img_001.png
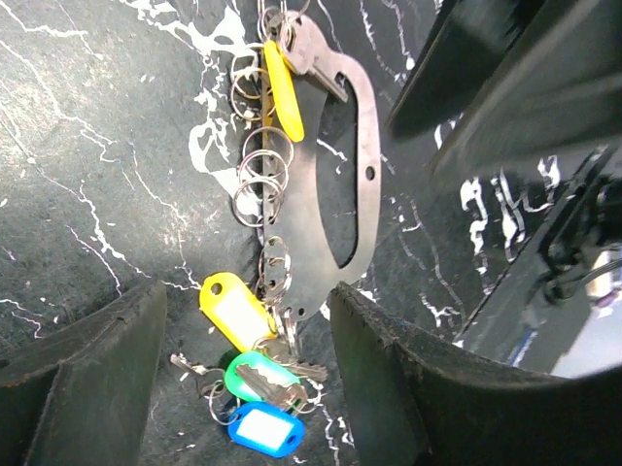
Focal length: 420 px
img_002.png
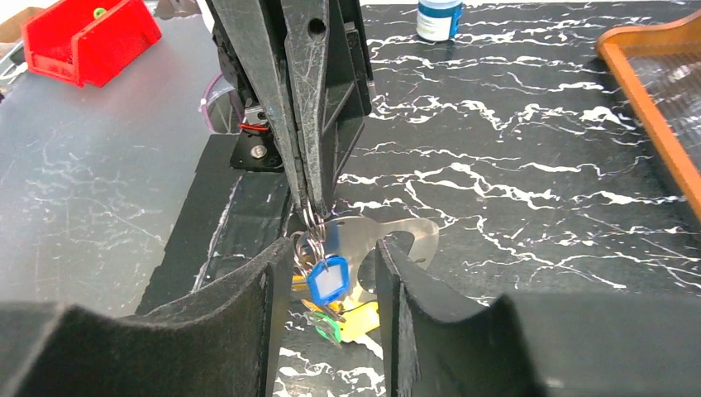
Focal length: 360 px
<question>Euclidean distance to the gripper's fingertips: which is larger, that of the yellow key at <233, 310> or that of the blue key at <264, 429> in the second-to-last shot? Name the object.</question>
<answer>the blue key</answer>
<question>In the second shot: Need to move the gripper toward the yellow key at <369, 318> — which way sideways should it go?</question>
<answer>right</answer>
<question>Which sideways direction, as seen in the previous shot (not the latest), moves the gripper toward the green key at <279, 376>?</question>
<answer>right</answer>
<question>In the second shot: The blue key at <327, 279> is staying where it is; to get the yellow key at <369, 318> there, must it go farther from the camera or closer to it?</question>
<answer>closer</answer>
